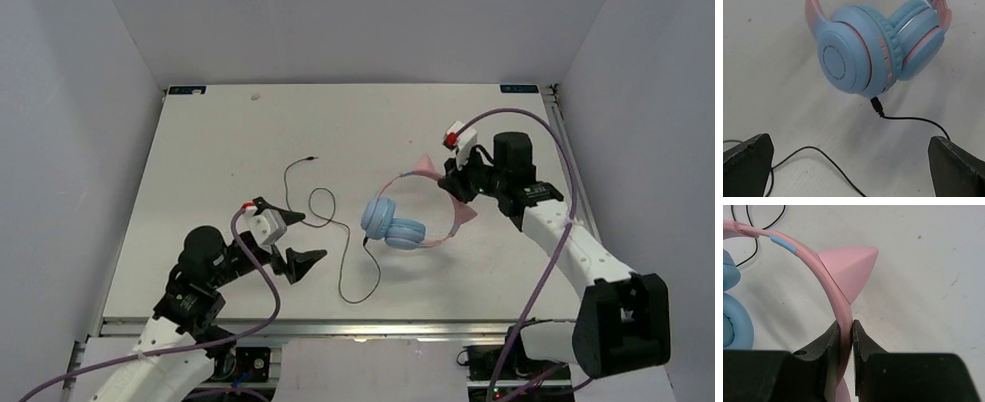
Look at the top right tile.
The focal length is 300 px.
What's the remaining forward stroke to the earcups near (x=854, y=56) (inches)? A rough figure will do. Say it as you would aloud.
five inches
